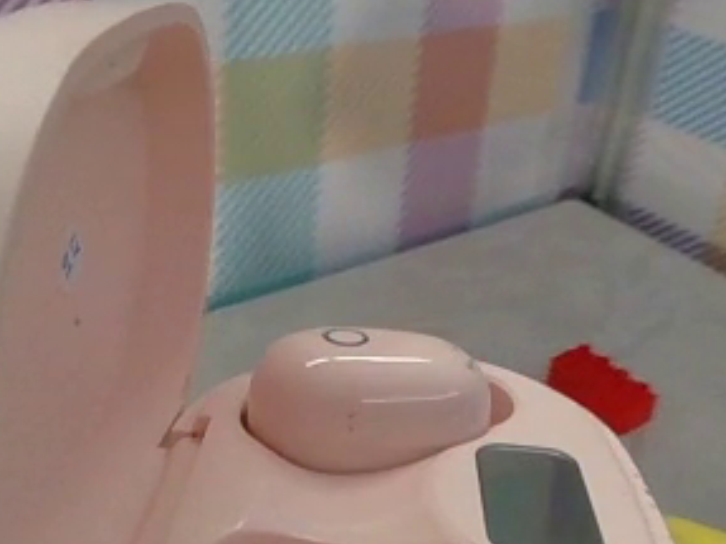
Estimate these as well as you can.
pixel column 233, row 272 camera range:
72 centimeters.
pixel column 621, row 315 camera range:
74 centimeters.
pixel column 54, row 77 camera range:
6 centimeters.
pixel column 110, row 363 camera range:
9 centimeters.
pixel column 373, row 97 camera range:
73 centimeters.
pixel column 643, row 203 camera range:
95 centimeters.
